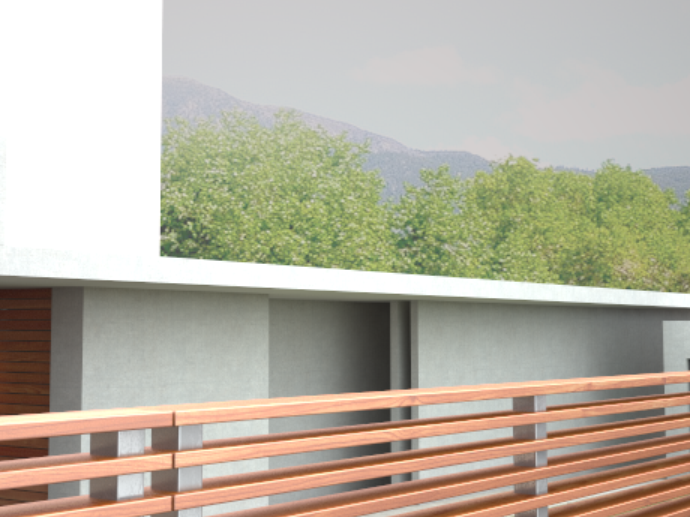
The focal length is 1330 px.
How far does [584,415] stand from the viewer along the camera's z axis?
14.7 ft

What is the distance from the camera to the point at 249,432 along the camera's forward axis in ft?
53.2

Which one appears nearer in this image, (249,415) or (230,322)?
(249,415)

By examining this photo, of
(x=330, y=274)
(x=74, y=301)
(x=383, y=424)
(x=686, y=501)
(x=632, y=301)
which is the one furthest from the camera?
(x=632, y=301)

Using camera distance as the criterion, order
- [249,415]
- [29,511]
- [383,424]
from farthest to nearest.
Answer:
[383,424], [249,415], [29,511]

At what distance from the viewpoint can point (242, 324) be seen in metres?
16.2

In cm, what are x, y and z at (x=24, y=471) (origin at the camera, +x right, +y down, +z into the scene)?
(-58, 38, 238)

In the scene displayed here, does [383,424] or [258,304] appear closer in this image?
[383,424]

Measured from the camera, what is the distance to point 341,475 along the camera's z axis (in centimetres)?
324

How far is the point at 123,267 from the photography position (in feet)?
40.1

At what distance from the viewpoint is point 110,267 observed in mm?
12066

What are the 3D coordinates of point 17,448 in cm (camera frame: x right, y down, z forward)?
(-365, 212, 1465)

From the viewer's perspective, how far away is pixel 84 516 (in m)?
2.50

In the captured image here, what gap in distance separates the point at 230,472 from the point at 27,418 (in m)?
13.6

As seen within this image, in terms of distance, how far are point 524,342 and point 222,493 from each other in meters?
20.1

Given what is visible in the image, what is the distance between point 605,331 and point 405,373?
22.6ft

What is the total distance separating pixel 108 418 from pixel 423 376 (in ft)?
57.1

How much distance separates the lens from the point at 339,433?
129 inches

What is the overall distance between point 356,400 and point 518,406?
1.11 m

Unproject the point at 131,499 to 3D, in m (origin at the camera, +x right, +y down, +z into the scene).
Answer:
(-0.43, 0.48, 2.65)

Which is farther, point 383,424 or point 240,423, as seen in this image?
point 240,423

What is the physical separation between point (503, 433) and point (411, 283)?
6111 millimetres

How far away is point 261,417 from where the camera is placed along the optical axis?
2.98 meters
